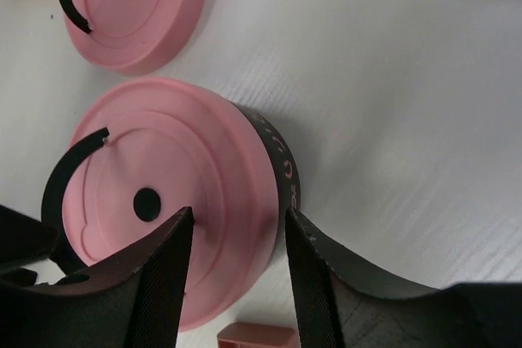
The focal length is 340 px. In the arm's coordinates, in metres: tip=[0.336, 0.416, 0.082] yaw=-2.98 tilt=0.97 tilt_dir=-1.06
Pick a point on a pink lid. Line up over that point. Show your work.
Pink lid: at (204, 154)
Spot straight below the gripper: (237, 212)
Offset right in the picture ~ -0.010 m
Offset up in the picture ~ 0.025 m
Picture right, in the arm's axes = (cos(yaw), sin(yaw)) = (cos(-2.98), sin(-2.98)) = (-0.987, -0.161)
Picture up, in the arm's axes = (-sin(yaw), cos(yaw)) = (0.161, -0.987)
Move = offset right * picture right + offset up * picture up = -0.010 * (-0.987, -0.161) + 0.025 * (0.161, -0.987) = (0.014, -0.023) m
Goal = tip + move = (0.336, 0.416) + (0.014, -0.023) = (0.350, 0.393) m
Distance to move = sqrt(0.014**2 + (-0.023)**2) = 0.027 m
Lined up already (within 0.02 m)? 0.027 >= 0.02, so no
